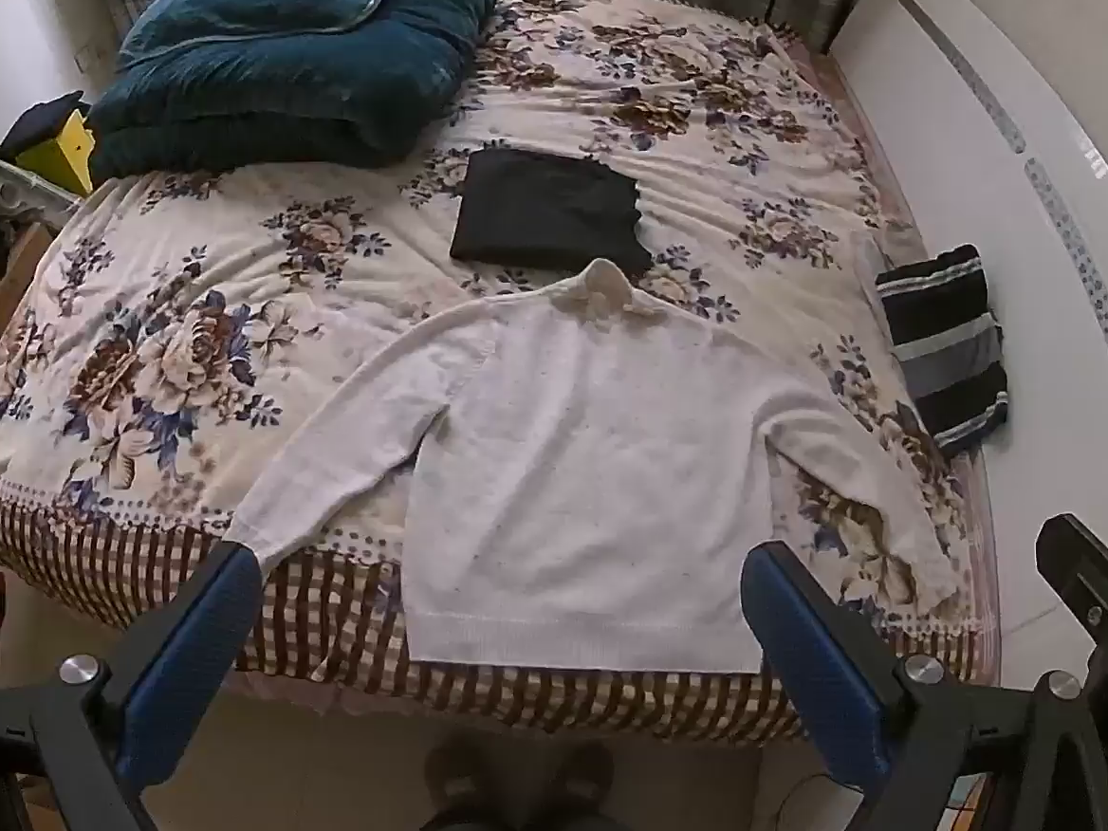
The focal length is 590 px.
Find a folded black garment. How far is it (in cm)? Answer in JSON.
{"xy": [548, 209], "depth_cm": 95.8}
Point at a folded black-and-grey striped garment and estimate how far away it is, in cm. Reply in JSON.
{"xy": [947, 348], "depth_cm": 80.0}
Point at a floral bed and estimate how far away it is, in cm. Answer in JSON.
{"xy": [193, 302], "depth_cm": 85.1}
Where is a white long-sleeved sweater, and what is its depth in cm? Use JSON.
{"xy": [591, 471], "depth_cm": 73.6}
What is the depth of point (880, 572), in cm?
66.5
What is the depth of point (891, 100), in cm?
114.8
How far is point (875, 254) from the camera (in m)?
0.916
